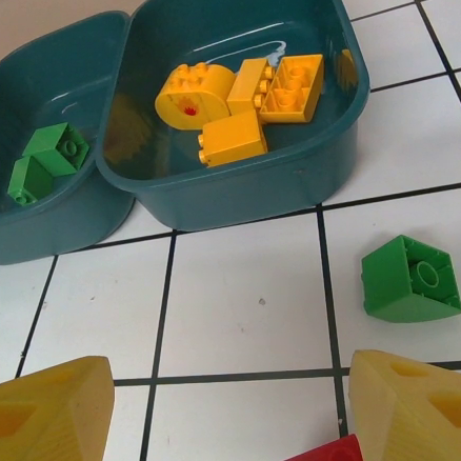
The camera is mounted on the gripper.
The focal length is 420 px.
Question: If a reach ended at the green brick at x=409, y=279 instead of the red brick at x=320, y=457, which way must the arm go to fix it, right or left?
Answer: Left

Question: From the camera's view, is the claim 'the green brick at x=409, y=279 is not left of the red brick at x=320, y=457' mistaken?
Answer: No

Question: If you slide a card upward over the picture from the bottom, which of the red brick at x=320, y=457 or the green brick at x=409, y=279 disappears sooner?
Answer: The red brick

